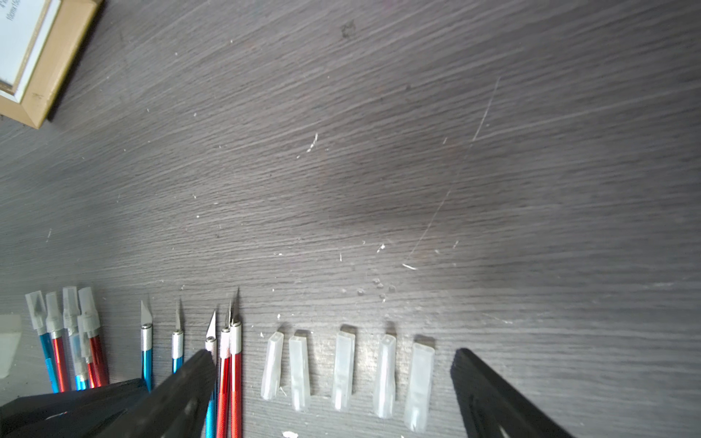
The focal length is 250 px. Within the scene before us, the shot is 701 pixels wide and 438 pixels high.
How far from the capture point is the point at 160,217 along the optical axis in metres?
0.21

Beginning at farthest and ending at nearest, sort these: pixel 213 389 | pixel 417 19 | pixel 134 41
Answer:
1. pixel 134 41
2. pixel 417 19
3. pixel 213 389

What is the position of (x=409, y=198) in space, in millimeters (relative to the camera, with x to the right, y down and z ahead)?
(38, -12, 135)

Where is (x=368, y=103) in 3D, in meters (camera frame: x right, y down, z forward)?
(0.016, -0.062, 0.139)

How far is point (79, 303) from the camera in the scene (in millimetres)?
264

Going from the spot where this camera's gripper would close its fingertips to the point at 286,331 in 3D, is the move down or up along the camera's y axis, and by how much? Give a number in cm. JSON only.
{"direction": "down", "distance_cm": 2.3}

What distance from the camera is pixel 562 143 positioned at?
10.8 centimetres

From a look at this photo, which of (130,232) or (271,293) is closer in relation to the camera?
(271,293)

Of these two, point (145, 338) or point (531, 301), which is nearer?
point (531, 301)

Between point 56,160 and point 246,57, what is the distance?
275 millimetres

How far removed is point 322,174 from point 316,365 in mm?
120

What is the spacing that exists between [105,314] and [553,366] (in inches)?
14.93

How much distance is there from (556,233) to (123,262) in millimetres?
337

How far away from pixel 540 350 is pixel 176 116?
274 millimetres

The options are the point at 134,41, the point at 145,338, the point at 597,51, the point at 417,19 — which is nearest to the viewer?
the point at 597,51

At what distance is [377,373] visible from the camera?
146 millimetres

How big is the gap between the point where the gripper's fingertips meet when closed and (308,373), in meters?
0.09

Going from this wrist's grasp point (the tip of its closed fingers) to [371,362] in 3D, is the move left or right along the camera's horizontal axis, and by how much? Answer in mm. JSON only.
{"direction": "right", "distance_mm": 20}

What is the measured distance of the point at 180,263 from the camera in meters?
0.21

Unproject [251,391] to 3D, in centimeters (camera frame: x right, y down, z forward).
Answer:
(-6.9, 12.5, 19.2)

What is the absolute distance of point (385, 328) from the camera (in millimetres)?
146

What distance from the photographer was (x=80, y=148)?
24.9 centimetres

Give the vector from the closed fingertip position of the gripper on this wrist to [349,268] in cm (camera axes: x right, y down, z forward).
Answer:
(0.5, -2.3, 5.6)

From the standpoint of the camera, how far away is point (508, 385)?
7.3cm

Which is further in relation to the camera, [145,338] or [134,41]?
[145,338]

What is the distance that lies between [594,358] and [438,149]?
4.48 inches

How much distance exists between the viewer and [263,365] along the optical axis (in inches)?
7.28
